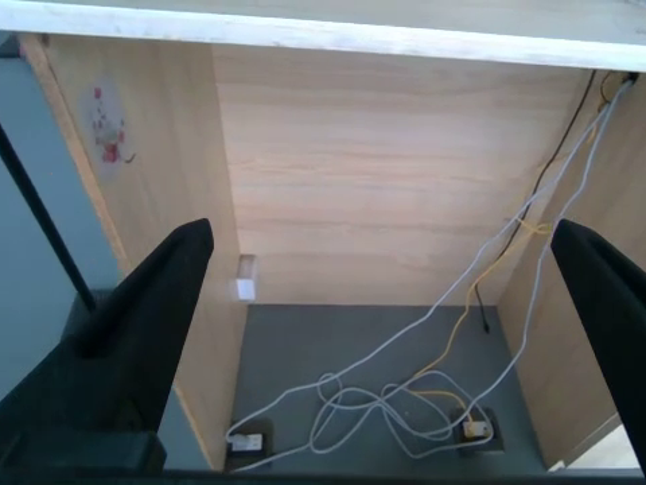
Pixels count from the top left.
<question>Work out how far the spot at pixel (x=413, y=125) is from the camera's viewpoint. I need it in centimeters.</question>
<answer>about 85.8 cm</answer>
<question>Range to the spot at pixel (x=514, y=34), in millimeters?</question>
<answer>about 286 mm</answer>
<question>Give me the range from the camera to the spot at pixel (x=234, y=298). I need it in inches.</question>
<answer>about 40.4 in</answer>
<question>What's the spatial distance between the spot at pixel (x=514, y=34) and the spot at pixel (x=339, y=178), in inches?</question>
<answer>about 26.1 in</answer>
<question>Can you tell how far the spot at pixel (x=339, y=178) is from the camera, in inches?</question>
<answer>about 37.2 in</answer>
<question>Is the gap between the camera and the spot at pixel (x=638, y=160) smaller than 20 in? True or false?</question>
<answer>false</answer>
